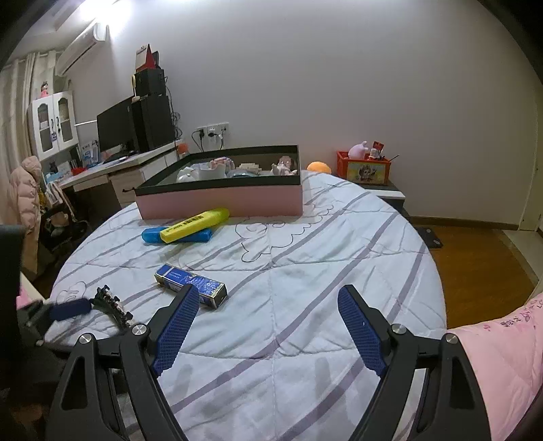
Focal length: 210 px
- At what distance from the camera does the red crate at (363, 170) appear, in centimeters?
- The depth is 113.4 cm.
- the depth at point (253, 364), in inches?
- It's roughly 4.8 in from the lens.
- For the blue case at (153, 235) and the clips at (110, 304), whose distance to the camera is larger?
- I'd go with the blue case.
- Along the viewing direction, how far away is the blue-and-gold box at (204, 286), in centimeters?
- 17.6 cm, roughly.
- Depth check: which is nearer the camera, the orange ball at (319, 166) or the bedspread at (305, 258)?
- Closer: the bedspread
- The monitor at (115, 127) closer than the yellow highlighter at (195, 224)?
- Nope.
